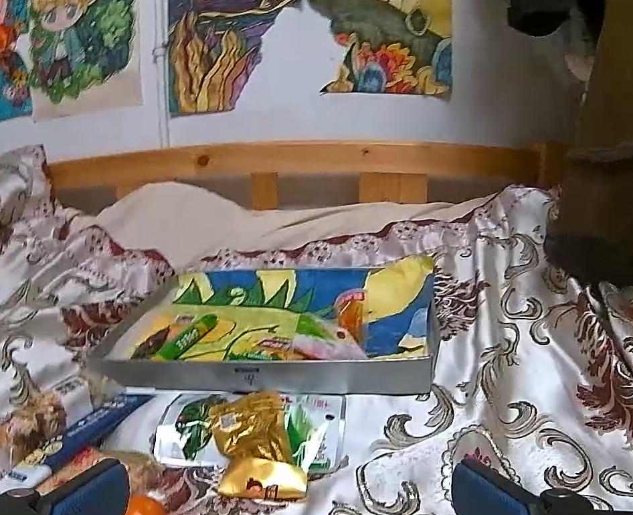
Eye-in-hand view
<question>please estimate depth for the point at (396, 245)
1: 74 cm
2: 42 cm</question>
<answer>1</answer>
<question>What depth does the camera see the point at (114, 480) at?
1: 16 cm
2: 11 cm</question>
<answer>2</answer>
<question>Can you tell if the point at (492, 143) is closer to the camera than the point at (629, 344)?
1: Yes
2: No</question>
<answer>2</answer>
<question>Of the two, the point at (297, 315) and the point at (439, 12), which is closest to the camera?
1: the point at (297, 315)
2: the point at (439, 12)</question>
<answer>1</answer>
<question>please estimate depth for the point at (245, 434)
1: 38 cm
2: 81 cm</question>
<answer>1</answer>
<question>how far away is the point at (297, 315) from the point at (629, 344)
1: 39 cm
2: 60 cm</question>
<answer>1</answer>
<question>Find the real distance, not the image one, between the point at (492, 143) and the point at (396, 245).
1: 17 cm
2: 34 cm</question>
<answer>2</answer>
